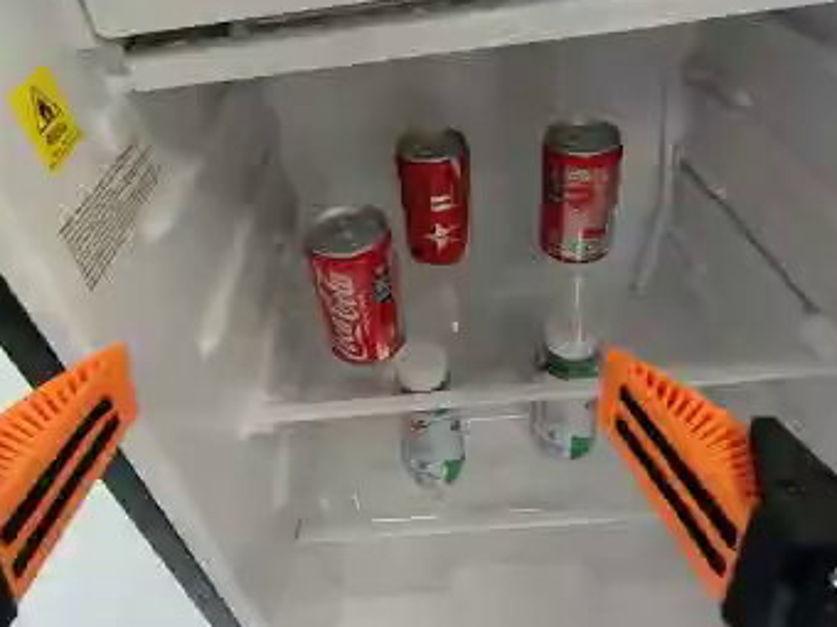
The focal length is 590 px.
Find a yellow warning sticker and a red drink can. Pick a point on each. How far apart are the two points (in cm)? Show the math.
Yellow warning sticker: at (38, 104), depth ≈ 21.7 cm
Red drink can: at (432, 156), depth ≈ 44.1 cm
Gap across the image ≈ 16.7 cm
Depth gap = 44.1 - 21.7 = 22.4 cm
Straight-line distance = √(gap across the image² + depth gap²) = √(16.7² + 22.4²) = 27.9 cm
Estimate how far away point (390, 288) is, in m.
0.39
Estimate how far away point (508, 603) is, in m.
0.57
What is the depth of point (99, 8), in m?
0.23
